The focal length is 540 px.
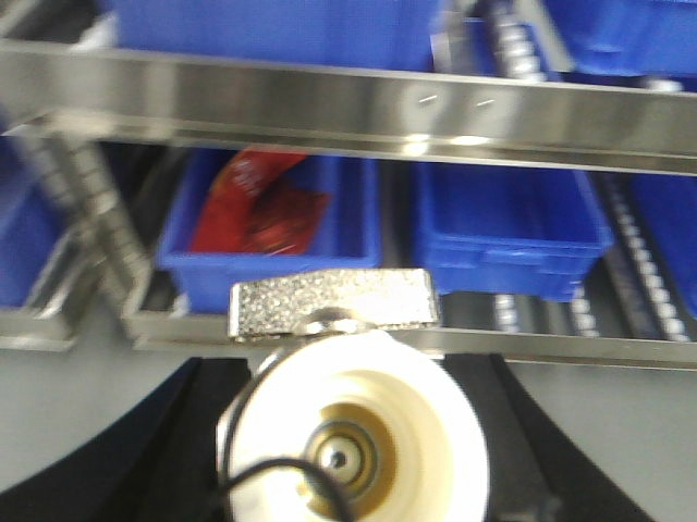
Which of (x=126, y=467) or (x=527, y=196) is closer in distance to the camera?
(x=126, y=467)

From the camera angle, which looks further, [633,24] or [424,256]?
[424,256]

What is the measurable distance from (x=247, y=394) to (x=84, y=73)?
1.797ft

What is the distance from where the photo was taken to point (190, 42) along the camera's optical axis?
1.748ft

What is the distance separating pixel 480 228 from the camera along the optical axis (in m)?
1.072

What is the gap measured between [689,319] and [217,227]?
2.924 ft

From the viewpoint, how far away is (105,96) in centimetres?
57.4

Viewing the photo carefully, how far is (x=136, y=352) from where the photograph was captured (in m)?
1.100

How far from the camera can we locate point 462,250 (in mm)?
908

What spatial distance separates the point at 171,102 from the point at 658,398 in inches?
42.73

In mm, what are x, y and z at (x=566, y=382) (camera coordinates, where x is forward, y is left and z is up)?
(1116, -476, -300)

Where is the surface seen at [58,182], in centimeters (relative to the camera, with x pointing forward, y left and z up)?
(75.7, 38.8, 7.7)

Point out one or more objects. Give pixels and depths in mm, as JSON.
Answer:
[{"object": "metal handle", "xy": [332, 303], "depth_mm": 126}, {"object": "white valve", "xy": [354, 418], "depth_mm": 91}]

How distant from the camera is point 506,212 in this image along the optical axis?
1077 millimetres

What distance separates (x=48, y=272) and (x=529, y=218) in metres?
0.933

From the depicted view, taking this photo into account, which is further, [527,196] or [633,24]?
[527,196]

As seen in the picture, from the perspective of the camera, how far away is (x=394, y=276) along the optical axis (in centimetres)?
14.0

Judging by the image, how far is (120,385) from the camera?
1042mm
